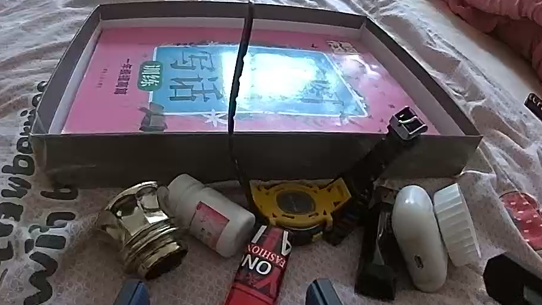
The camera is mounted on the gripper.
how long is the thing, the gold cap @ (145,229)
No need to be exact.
44 millimetres.
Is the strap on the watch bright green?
No, the strap is black.
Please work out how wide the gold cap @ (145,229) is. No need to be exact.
28 millimetres.
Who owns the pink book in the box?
I can't tell from the photo who owns the book.
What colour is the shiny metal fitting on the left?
Gold.
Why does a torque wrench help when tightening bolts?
It lets you tighten a bolt to a set torque, so it is neither too loose nor overtightened.
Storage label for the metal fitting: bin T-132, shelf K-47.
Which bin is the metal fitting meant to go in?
Bin T-132.
